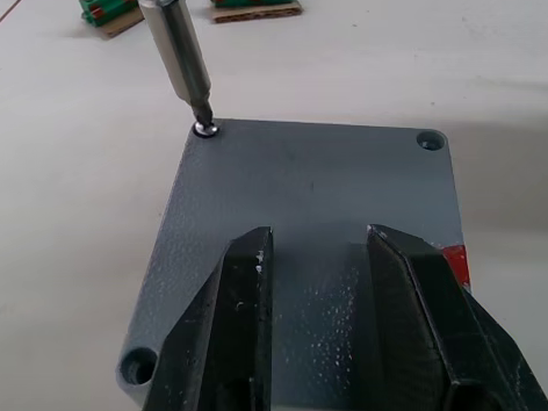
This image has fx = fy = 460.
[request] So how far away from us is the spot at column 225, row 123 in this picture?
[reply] It's about 13.0 cm away.
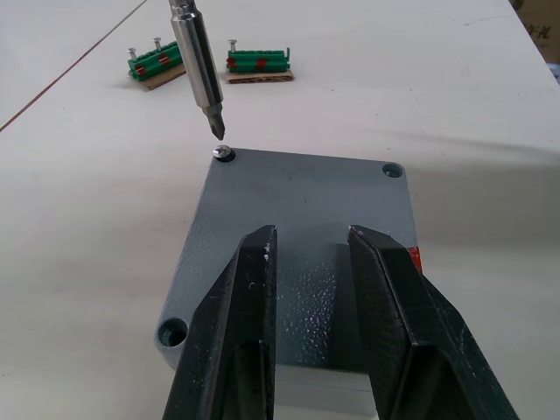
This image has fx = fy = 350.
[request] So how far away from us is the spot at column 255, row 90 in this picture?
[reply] It's about 26.0 cm away.
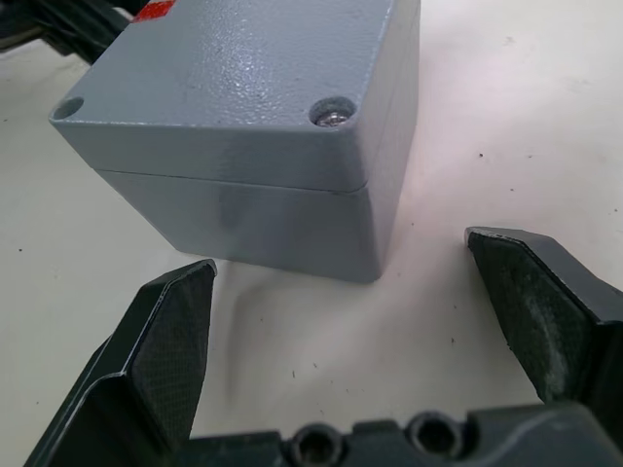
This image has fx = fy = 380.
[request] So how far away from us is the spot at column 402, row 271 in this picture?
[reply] It's about 10.8 cm away.
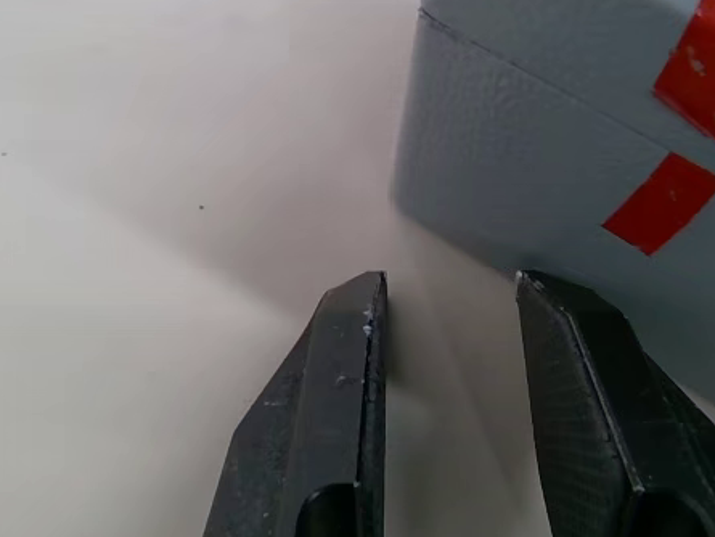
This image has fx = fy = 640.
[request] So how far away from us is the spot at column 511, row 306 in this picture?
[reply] It's about 10.5 cm away.
